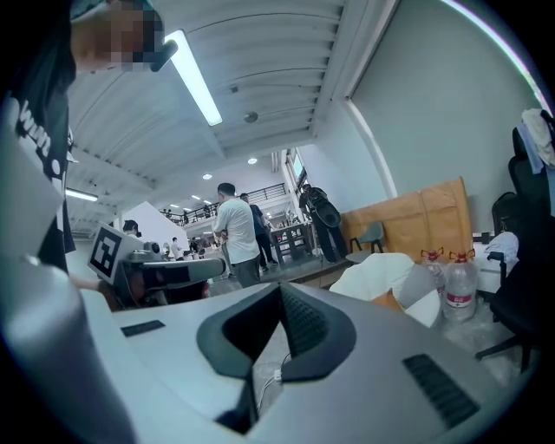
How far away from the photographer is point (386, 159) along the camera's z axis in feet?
4.03

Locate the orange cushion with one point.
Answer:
(388,301)

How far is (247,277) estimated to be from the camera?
1.23 metres

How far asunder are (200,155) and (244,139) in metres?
0.91

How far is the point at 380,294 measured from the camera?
87.0 cm

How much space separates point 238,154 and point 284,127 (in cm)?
102.6

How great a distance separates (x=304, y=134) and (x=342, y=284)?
268.7cm

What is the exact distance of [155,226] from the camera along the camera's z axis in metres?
3.57

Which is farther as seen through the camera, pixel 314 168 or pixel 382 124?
pixel 314 168

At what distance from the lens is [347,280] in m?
1.06

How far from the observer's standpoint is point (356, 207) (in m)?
1.88

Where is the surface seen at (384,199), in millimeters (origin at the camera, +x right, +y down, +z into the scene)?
(1274, -244, 1293)

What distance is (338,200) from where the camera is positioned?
7.788 ft

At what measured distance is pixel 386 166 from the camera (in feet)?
4.11

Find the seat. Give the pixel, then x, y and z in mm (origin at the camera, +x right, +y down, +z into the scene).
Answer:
(377,270), at (885, 440, 950)

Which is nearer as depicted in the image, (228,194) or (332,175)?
(228,194)

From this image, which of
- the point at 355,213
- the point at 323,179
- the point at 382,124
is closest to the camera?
the point at 382,124

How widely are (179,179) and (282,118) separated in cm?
234.2

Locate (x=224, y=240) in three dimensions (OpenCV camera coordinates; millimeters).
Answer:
(-553, 211, 1292)
